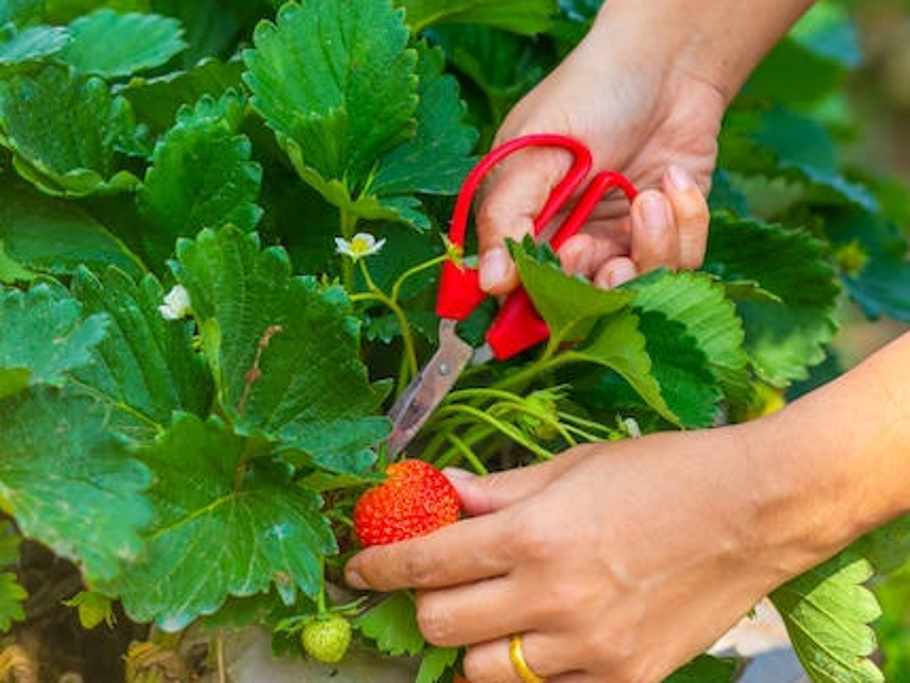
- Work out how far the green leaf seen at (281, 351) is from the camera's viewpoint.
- 76.2 centimetres, roughly.
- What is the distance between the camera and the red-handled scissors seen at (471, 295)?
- Its depth is about 82.3 centimetres.
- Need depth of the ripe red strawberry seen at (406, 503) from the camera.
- Maybe 78.4 centimetres.
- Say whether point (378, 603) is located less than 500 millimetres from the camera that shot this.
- No
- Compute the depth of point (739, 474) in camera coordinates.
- I'd estimate 76.3 centimetres.
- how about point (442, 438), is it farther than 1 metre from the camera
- No
